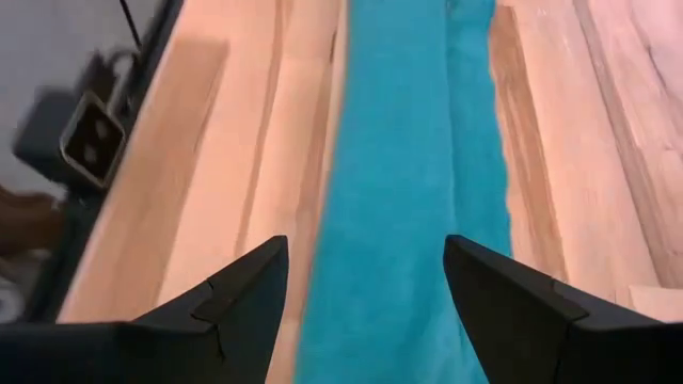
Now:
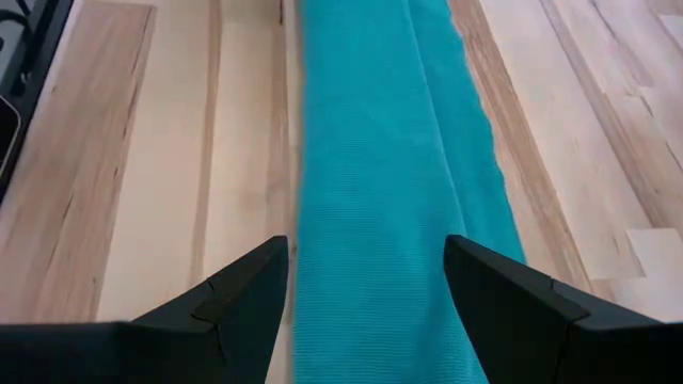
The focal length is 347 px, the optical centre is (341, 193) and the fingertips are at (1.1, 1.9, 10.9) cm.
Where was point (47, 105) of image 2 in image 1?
[142, 122]
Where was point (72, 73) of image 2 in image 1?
[161, 97]
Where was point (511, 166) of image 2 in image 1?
[521, 212]
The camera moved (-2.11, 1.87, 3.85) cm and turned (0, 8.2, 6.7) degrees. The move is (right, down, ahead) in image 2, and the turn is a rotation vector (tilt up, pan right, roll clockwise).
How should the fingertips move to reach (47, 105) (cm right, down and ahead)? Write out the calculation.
In image 1: (142, 122)
Lens distortion: small
Corrected for the turn = (142, 122) rotated by (0, -8.2, -6.7) degrees = (62, 144)
Parallax in y = 144 − 105 = 39 px
Pixels from centre = 144 − 193 = -49 px
Depth = (focal length × move down − pixels from centre × move ahead) ÷ parallax = (347 × 1.87 − (-49) × 3.85) ÷ 39 = (648.89 − (-188.65)) ÷ 39 = 837.54 ÷ 39 = 21.5 cm
Right of the camera ≈ -18.5 cm
Down from the camera ≈ -5.6 cm
Offset = (right, down, depth) − fingertips = (-18.5, -5.6, 21.5) − (1.1, 1.9, 10.9) = (-19.6, -7.5, 10.6) cm
Between the fingers? no
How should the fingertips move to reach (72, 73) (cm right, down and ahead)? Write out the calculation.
In image 1: (161, 97)
Lens distortion: small
Corrected for the turn = (161, 97) rotated by (0, -8.2, -6.7) degrees = (81, 115)
Parallax in y = 115 − 73 = 42 px
Pixels from centre = 115 − 193 = -78 px
Depth = (focal length × move down − pixels from centre × move ahead) ÷ parallax = (347 × 1.87 − (-78) × 3.85) ÷ 42 = (648.89 − (-300.3)) ÷ 42 = 949.19 ÷ 42 = 22.6 cm
Right of the camera ≈ -17.8 cm
Down from the camera ≈ -8.0 cm
Offset = (right, down, depth) − fingertips = (-17.8, -8.0, 22.6) − (1.1, 1.9, 10.9) = (-18.9, -9.9, 11.7) cm
Between the fingers? no
